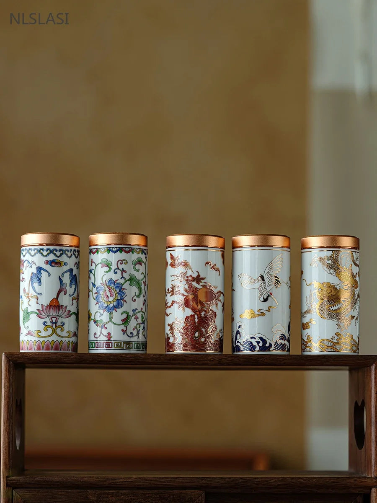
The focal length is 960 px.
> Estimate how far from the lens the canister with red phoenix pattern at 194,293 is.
around 0.892 m
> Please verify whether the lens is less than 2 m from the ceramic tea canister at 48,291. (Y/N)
Y
